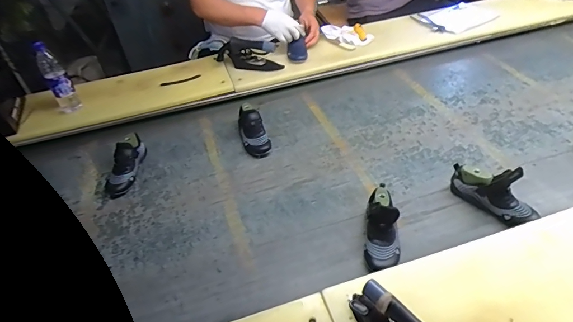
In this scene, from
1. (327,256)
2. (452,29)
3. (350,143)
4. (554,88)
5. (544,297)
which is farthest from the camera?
(452,29)

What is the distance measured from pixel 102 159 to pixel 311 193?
68.6 centimetres

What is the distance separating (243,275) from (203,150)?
0.432m

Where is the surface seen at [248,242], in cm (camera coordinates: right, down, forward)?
(-8.7, 18.4, 84.4)

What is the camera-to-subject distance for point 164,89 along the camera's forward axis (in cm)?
124.2

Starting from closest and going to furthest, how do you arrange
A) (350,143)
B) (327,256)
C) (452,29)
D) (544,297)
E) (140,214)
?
(544,297) < (327,256) < (140,214) < (350,143) < (452,29)

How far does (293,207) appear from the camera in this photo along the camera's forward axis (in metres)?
0.898

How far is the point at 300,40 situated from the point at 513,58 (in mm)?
746

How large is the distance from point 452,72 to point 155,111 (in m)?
1.004

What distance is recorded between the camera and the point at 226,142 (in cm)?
109.1

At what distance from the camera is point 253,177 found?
3.220 ft

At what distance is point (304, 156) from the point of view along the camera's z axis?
3.344ft

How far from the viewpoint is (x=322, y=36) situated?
1404 mm

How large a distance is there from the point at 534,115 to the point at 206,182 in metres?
0.965

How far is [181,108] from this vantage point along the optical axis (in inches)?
47.22

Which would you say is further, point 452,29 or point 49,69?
point 452,29

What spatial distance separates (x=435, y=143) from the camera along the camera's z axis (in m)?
1.035

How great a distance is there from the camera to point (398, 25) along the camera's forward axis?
145.0cm

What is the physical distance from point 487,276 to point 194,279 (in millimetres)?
577

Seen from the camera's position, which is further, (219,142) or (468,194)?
(219,142)

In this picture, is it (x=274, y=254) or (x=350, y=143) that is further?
(x=350, y=143)

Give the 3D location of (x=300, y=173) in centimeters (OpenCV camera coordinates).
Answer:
(3.6, 3.3, 97.8)

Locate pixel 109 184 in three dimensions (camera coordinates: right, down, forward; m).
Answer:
(-0.473, 0.064, 1.001)
